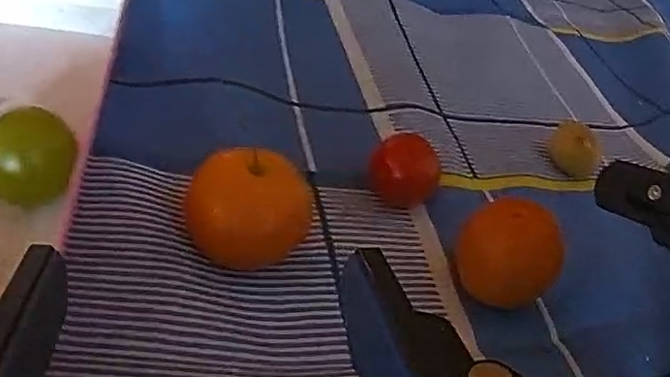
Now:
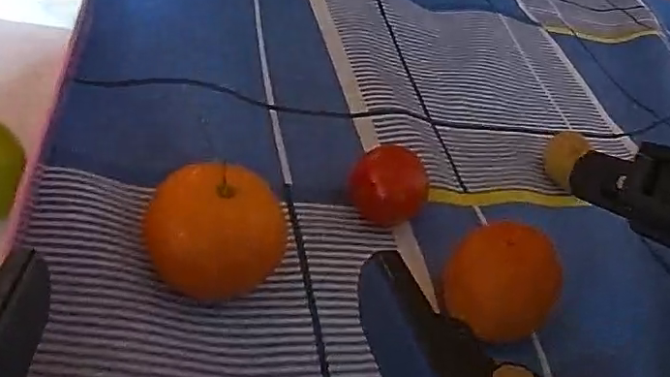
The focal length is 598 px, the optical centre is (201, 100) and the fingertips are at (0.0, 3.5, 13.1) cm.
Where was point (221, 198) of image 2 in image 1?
[253, 178]
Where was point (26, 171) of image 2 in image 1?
[79, 158]
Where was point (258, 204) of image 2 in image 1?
[286, 185]
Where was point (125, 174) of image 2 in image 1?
[165, 162]
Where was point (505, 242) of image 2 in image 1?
[512, 215]
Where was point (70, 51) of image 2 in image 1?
[111, 55]
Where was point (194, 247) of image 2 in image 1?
[229, 222]
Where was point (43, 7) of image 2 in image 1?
[83, 15]
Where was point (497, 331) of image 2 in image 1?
[503, 296]
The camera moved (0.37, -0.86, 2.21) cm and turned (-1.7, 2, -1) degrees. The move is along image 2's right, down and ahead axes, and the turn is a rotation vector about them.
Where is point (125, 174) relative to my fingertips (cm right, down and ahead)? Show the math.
Match in image 1: (165, 162)
Lens distortion: small
Without the rotation = (165, 162) rotated by (1.7, -2, 1) degrees = (143, 143)
Shift in y = 143 − 174 = -31 px
Pixels from centre = 143 − 100 = 43 px
Depth = (focal length × move down − pixels from centre × move ahead) ÷ shift = (598 × (-0.86) − 43 × 2.21) ÷ (-31) = (-514.28 − 95.03) ÷ (-31) = -609.31 ÷ (-31) = 19.7 cm
Right of the camera = (x − centre x) × depth ÷ focal length = (125 − 201) × 19.7 ÷ 598 = -2.5 cm
Down from the camera = (y − centre y) × depth ÷ focal length = (174 − 100) × 19.7 ÷ 598 = 2.4 cm
Offset = (right, down, depth) − fingertips = (-2.5, 2.4, 19.7) − (0.0, 3.5, 13.1) = (-2.5, -1.1, 6.6) cm
Between the fingers? no
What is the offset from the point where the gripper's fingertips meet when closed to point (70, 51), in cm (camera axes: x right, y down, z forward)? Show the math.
Match in image 1: (111, 55)
Lens distortion: too large to triangulate
Estimated depth ≈ 19.5 cm
Right of the camera = (x − centre x) × depth ÷ focal length = (70 − 201) × 19.5 ÷ 598 = -4.3 cm
Down from the camera = (y − centre y) × depth ÷ focal length = (51 − 100) × 19.5 ÷ 598 = -1.6 cm
Offset = (right, down, depth) − fingertips = (-4.3, -1.6, 19.5) − (0.0, 3.5, 13.1) = (-4.3, -5.1, 6.4) cm
Between the fingers? no
